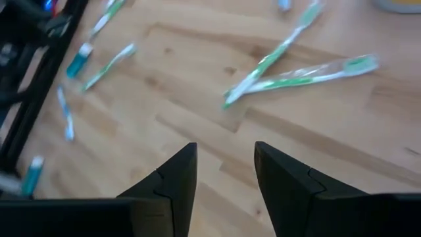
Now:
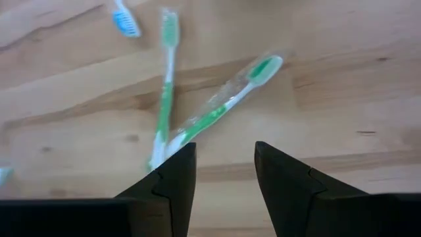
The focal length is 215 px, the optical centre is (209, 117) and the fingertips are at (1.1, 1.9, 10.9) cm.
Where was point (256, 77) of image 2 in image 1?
[350, 68]
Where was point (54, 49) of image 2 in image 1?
out of view
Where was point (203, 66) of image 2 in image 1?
[314, 48]
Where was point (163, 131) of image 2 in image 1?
[255, 75]
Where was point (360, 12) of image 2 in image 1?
out of view
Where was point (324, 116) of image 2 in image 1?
[384, 123]
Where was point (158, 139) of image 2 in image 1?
[248, 79]
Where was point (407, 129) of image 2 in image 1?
out of view
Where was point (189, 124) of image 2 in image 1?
[277, 78]
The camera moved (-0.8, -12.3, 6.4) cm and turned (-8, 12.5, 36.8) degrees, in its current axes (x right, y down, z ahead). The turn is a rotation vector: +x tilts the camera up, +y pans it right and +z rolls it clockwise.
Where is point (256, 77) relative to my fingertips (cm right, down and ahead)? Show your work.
In image 1: (350, 68)
Lens distortion: small
Corrected for the turn = (350, 68) rotated by (8, -12.5, -36.8) degrees = (237, -17)
Parallax in y = -17 − 77 = -94 px
Pixels from centre = -17 − 117 = -134 px
Depth = (focal length × move down − pixels from centre × move ahead) ÷ parallax = (215 × (-12.3) − (-134) × 6.4) ÷ (-94) = (-2644.5 − (-857.6)) ÷ (-94) = -1786.9 ÷ (-94) = 19.0 cm
Right of the camera = (x − centre x) × depth ÷ focal length = (256 − 209) × 19.0 ÷ 215 = 4.2 cm
Down from the camera = (y − centre y) × depth ÷ focal length = (77 − 117) × 19.0 ÷ 215 = -3.5 cm
Offset = (right, down, depth) − fingertips = (4.2, -3.5, 19.0) − (1.1, 1.9, 10.9) = (3.1, -5.4, 8.1) cm
Between the fingers? no
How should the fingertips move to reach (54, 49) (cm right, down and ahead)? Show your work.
In image 1: out of view, so can't triangulate
Depth by eye ≈ 25.7 cm
Right of the camera ≈ -18.7 cm
Down from the camera ≈ -8.2 cm
Offset = (right, down, depth) − fingertips = (-18.7, -8.2, 25.7) − (1.1, 1.9, 10.9) = (-19.8, -10.1, 14.8) cm
Between the fingers? no
